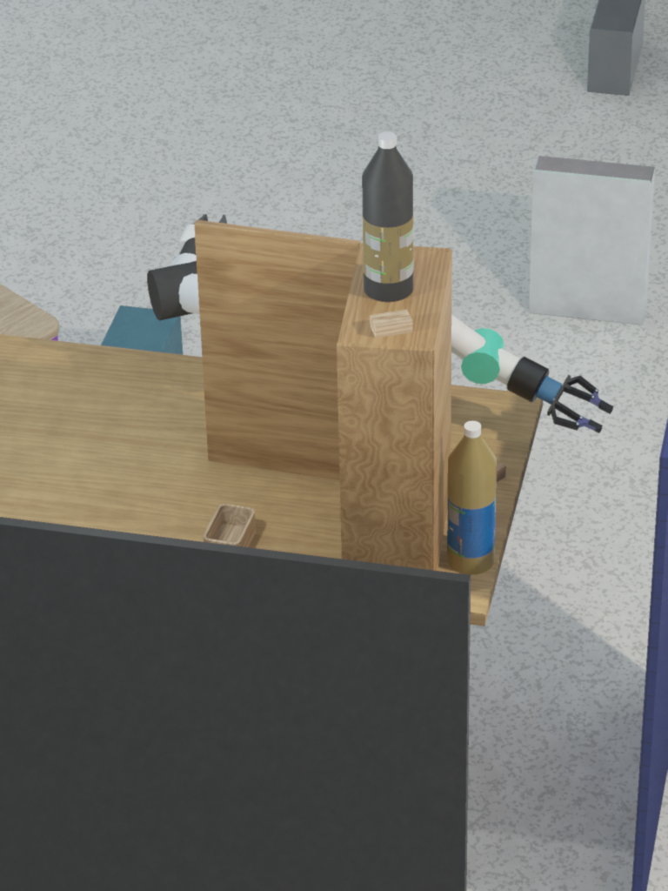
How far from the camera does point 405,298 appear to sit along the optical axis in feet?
16.07

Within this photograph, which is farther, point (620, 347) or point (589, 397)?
point (620, 347)

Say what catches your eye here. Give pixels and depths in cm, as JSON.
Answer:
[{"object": "tray", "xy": [231, 525], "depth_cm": 527.3}, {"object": "bottle", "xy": [387, 224], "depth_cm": 479.0}]

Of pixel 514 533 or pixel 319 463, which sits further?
pixel 514 533

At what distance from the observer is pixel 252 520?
5.22m

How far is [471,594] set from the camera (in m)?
5.11

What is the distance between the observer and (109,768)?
516.0cm

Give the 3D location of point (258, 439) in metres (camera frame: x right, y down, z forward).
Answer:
(-0.145, -0.011, 5.371)

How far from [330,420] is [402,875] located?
2.834ft

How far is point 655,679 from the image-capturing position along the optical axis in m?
5.05

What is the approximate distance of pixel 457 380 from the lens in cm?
694.2

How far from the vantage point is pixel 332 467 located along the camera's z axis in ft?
17.60

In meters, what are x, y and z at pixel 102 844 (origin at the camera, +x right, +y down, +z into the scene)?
(-0.439, 0.756, 5.289)

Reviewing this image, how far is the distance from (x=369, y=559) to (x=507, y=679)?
108.5 centimetres

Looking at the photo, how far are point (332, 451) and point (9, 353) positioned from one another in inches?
31.55

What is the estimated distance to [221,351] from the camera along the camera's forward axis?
17.272 feet

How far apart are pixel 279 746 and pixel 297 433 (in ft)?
2.11

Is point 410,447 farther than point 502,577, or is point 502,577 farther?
point 502,577
